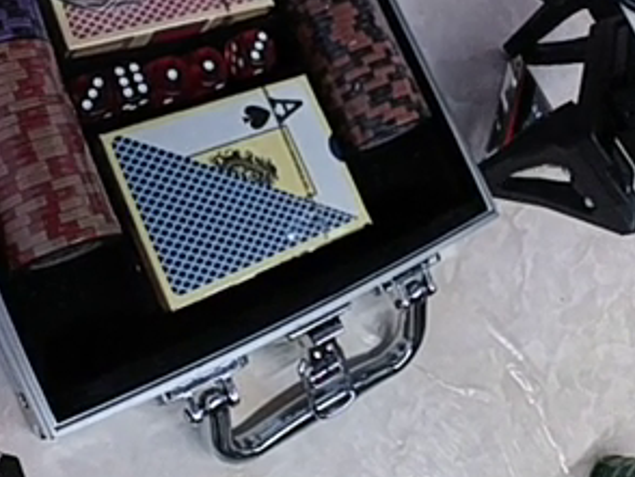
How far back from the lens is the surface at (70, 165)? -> 0.225 meters
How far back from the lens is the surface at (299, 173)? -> 0.285 meters
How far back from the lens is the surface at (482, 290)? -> 0.350 meters
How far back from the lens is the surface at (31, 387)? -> 0.214 meters
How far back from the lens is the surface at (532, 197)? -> 0.334 meters
